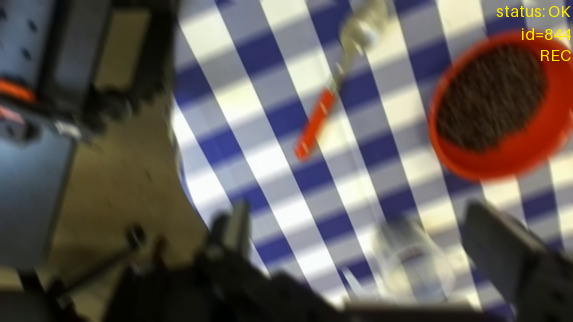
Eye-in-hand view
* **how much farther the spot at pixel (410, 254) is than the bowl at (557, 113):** 10.0 cm
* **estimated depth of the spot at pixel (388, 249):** 46.3 cm
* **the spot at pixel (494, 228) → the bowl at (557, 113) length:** 38.2 cm
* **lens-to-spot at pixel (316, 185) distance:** 50.2 cm
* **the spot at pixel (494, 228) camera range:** 13.8 cm
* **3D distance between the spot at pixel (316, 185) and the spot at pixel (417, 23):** 22.2 cm
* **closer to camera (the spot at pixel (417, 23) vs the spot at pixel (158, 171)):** the spot at pixel (417, 23)
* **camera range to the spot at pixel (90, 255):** 137.9 cm
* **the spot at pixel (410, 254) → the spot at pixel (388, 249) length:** 9.0 cm
